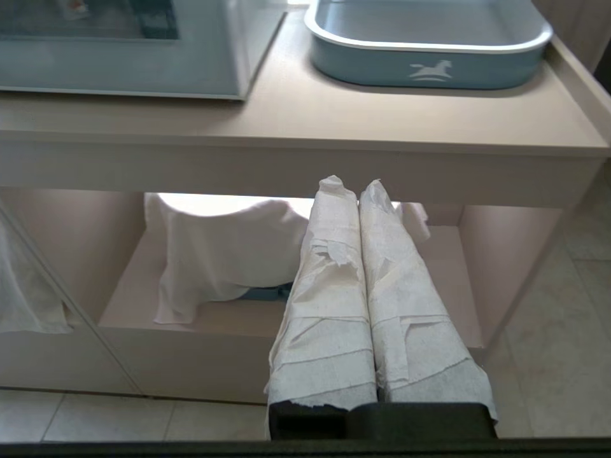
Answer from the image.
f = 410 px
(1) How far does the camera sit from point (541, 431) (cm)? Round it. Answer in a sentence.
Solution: From where the picture was taken, point (541, 431) is about 108 centimeters away.
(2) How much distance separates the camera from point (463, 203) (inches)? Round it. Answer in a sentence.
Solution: Relative to the camera, point (463, 203) sits at a depth of 22 inches.
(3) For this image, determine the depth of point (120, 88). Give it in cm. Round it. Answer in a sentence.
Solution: The distance from the camera to point (120, 88) is 55 centimeters.
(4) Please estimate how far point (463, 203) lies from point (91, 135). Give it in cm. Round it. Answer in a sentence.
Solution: The estimated distance from point (91, 135) to point (463, 203) is 48 centimeters.
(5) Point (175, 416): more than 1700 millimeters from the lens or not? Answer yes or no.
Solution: no
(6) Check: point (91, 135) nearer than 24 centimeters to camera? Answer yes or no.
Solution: no
